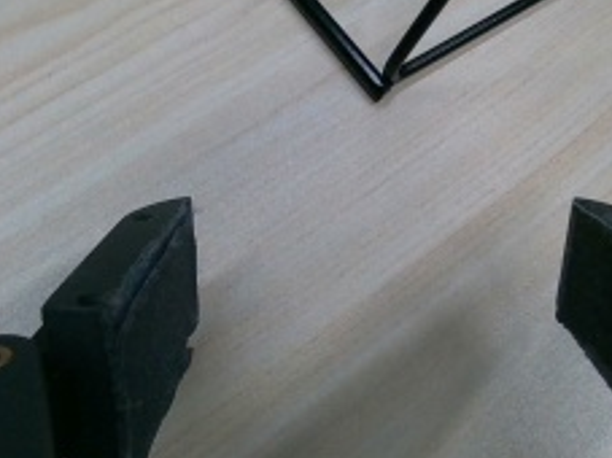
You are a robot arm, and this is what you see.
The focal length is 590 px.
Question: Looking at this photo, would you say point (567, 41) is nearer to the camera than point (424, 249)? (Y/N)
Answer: N

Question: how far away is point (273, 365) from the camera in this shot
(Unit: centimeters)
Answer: The estimated depth of point (273, 365) from the camera is 11.5 centimetres.

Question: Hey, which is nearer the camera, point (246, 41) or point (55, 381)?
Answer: Checking point (246, 41) against point (55, 381), the one with less depth is point (55, 381).

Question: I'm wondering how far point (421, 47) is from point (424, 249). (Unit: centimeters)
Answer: The estimated distance from point (421, 47) to point (424, 249) is 5.4 centimetres.

